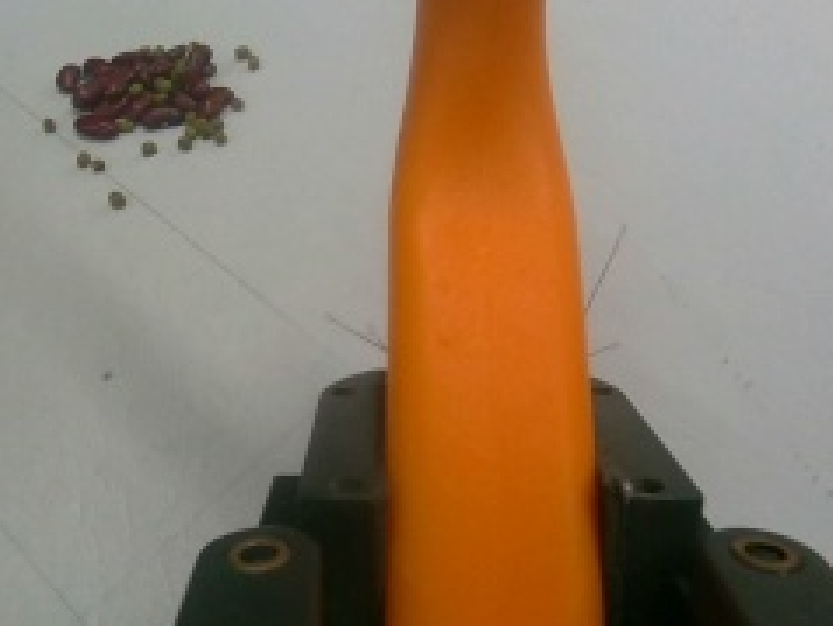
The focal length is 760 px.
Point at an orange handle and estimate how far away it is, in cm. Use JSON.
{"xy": [495, 606], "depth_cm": 7.6}
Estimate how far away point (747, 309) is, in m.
0.22
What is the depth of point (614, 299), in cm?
22.5
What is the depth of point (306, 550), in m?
0.07
